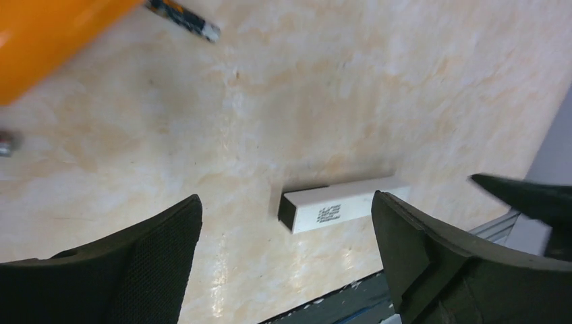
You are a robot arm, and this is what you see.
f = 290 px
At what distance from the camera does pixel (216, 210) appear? Approximately 22.1 cm
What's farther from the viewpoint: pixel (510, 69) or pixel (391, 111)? Pixel (510, 69)
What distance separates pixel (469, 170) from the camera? Approximately 44.0 cm
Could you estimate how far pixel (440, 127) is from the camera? Approximately 34.7 cm
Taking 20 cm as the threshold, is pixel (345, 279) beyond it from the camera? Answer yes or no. Yes
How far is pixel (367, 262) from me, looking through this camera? Approximately 38.1 cm
